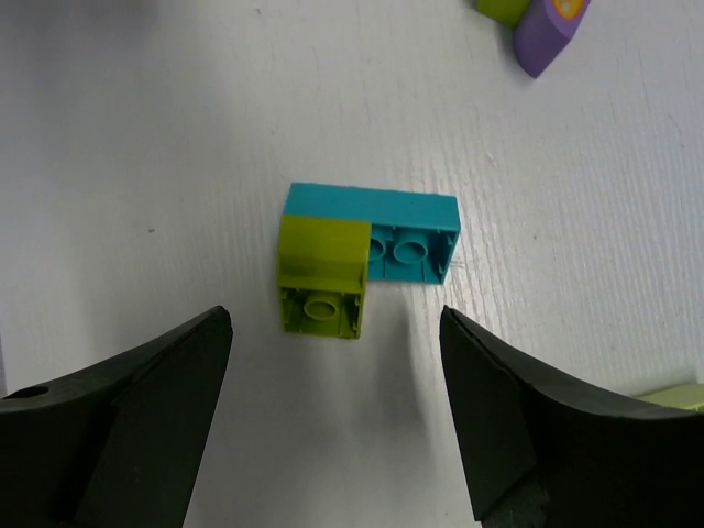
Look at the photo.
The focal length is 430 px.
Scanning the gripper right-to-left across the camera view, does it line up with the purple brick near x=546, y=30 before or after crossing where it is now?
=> Before.
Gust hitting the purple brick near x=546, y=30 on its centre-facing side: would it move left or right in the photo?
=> Right.
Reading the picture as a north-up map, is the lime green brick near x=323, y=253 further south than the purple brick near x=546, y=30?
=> Yes.
